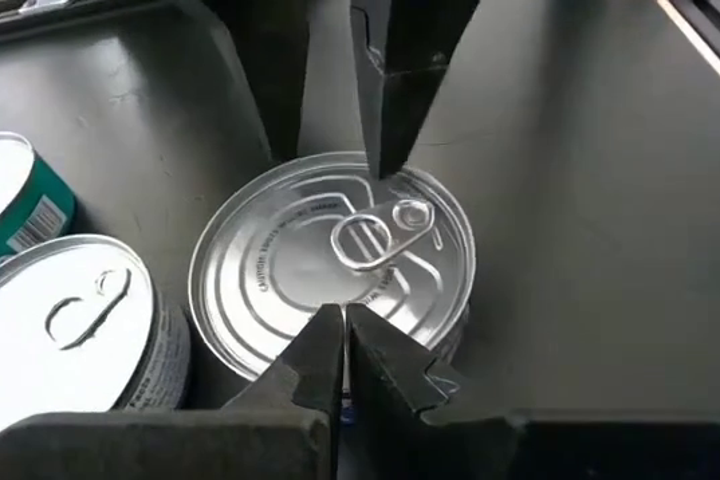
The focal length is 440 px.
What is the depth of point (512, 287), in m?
0.142
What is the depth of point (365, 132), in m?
0.132
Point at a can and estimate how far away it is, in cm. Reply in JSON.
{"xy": [61, 339], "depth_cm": 12.9}
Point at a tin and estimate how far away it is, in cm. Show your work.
Position in the image: (322, 236)
Edges: (189, 278), (474, 244)
Size in the image = √((474 − 189)² + (278 − 244)²) = 287 px
Real size ≈ 8.4 cm
Depth = focal length × real size ÷ size in the image = 440 × 8.4 ÷ 287 = 12.9 cm
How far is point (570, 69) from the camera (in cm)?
19.7
